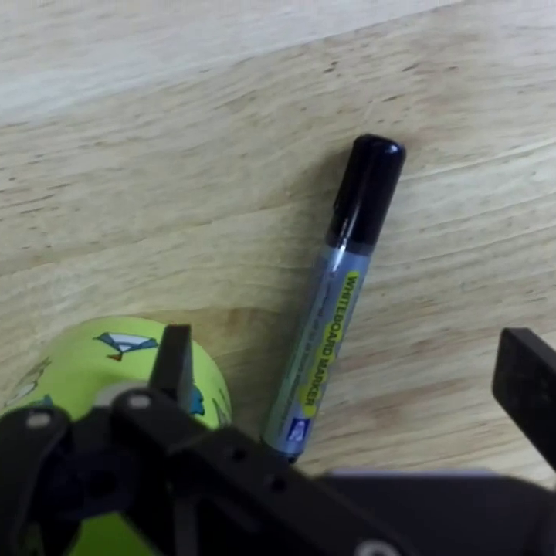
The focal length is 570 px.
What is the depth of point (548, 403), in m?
0.133
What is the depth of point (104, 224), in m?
0.208
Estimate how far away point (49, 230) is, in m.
0.208
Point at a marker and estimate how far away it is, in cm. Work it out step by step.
Position in the image: (378, 155)
Opposite edges: (310, 290), (354, 305)
Size in pixels = √((354 - 310)² + (305 - 290)²) = 46 px
Real size ≈ 1.6 cm
Depth = focal length · real size / size in pixels = 570 · 1.6 / 46 = 19.8 cm
